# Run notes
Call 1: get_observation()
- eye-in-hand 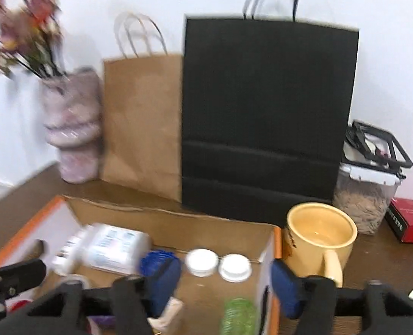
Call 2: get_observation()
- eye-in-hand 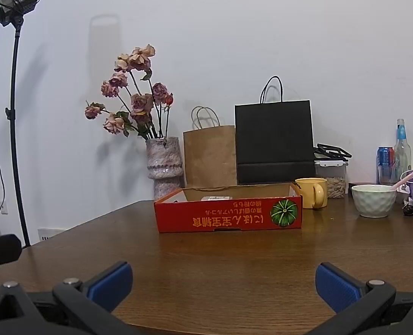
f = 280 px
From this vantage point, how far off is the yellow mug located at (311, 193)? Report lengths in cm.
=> 73 cm
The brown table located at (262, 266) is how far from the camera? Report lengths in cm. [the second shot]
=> 41 cm
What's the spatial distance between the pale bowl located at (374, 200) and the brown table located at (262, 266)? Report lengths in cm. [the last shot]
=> 35 cm
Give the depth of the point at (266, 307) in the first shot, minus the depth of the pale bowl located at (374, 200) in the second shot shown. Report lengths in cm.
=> -31 cm
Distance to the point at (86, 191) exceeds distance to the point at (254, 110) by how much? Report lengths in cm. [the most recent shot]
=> 36 cm
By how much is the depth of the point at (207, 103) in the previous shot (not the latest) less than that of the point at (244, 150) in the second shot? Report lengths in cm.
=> 51 cm
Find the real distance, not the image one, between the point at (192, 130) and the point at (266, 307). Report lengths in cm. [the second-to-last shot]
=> 29 cm
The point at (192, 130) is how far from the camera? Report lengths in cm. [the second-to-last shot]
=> 45 cm
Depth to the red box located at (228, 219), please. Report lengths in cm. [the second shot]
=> 60 cm
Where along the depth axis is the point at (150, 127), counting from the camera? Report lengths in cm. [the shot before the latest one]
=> 51 cm
